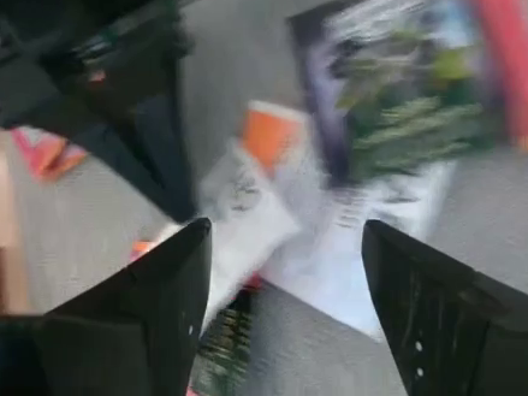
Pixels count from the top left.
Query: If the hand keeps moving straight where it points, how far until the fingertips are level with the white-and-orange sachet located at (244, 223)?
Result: 4.0cm
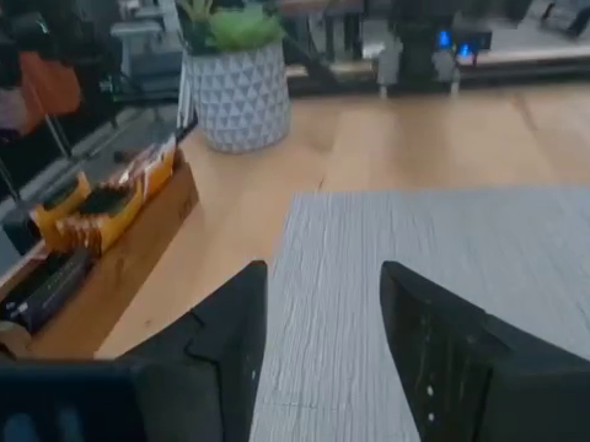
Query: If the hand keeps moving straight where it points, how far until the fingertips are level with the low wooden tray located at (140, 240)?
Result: 21.5cm
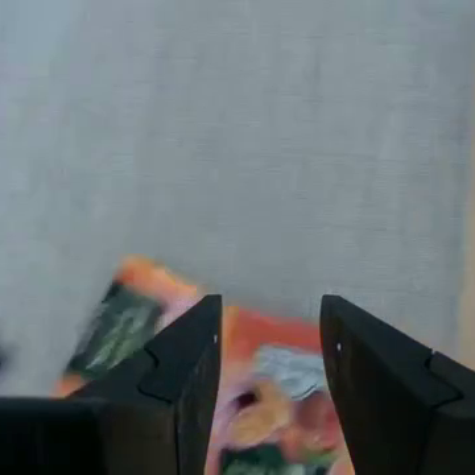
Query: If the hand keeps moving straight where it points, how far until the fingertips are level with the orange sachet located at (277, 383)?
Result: 5.9cm
